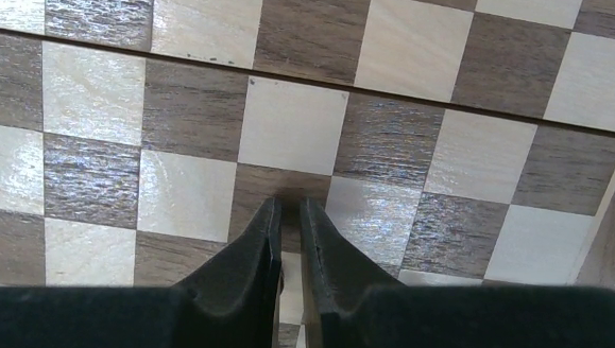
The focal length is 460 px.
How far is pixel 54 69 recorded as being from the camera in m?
0.134

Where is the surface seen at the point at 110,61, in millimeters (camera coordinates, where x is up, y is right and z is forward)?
(34, -58, 134)

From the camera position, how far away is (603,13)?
0.444 feet

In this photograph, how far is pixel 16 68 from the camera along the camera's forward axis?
0.133 meters

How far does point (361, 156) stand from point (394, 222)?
0.027m

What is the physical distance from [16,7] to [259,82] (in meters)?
0.073

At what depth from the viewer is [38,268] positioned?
158 millimetres

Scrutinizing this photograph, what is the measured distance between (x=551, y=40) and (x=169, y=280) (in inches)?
5.75

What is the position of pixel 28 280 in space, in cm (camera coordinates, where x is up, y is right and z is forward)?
(-3.7, -9.8, 16.0)

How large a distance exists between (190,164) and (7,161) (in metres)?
0.058

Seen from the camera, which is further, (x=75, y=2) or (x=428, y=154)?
(x=428, y=154)

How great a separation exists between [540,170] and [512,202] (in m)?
0.014

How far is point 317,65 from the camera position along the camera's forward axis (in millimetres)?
137

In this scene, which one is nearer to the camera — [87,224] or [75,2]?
[75,2]

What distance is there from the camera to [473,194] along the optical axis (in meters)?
0.155

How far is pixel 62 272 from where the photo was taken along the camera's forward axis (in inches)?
6.25

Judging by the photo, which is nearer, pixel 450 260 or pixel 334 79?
pixel 334 79

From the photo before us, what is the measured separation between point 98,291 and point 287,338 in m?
0.149

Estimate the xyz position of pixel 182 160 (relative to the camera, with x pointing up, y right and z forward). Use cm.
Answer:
(0.4, -4.0, 14.6)

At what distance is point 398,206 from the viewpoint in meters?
0.155

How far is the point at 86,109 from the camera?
0.455ft
